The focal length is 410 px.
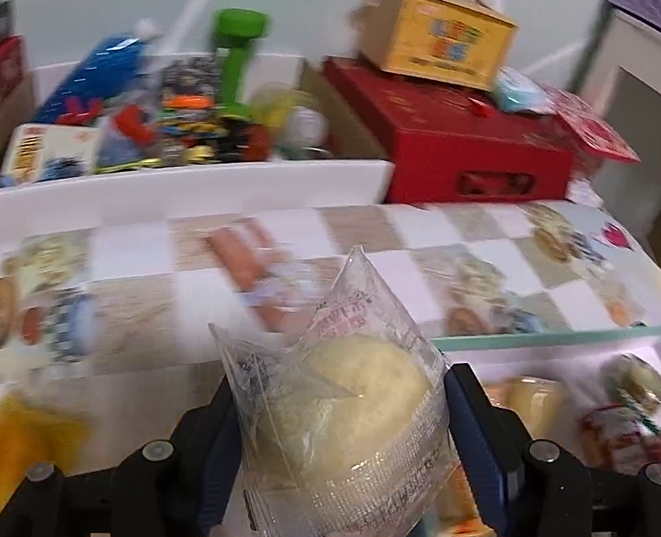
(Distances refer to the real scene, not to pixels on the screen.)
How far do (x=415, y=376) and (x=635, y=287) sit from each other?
42.1cm

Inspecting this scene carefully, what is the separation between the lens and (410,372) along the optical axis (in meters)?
0.105

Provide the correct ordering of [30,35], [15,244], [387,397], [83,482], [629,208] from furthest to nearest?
[629,208]
[30,35]
[15,244]
[387,397]
[83,482]

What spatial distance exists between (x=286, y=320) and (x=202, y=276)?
0.065 meters

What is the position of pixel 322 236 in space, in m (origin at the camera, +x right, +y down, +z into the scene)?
(-0.006, -0.025, 0.326)

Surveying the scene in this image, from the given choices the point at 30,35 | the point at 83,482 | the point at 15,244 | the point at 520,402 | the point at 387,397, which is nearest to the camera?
the point at 83,482

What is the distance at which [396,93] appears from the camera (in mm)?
507

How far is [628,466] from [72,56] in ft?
2.456

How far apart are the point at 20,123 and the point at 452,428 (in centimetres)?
56.8

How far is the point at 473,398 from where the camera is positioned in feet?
0.309

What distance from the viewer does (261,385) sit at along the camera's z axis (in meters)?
0.105

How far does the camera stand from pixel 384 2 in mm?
484

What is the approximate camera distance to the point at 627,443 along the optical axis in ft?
0.690

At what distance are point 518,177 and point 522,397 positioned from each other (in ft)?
1.265

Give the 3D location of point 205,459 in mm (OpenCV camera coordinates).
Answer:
(-26, 39, 76)

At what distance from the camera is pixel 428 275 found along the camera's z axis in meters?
0.326

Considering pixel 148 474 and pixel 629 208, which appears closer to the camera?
pixel 148 474

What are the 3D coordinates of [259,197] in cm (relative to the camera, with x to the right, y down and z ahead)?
(-6.0, -6.0, 34.2)

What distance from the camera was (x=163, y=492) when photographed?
0.218ft

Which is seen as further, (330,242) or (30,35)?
(30,35)

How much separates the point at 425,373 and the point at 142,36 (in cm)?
49.3

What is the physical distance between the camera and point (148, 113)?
42.7 cm
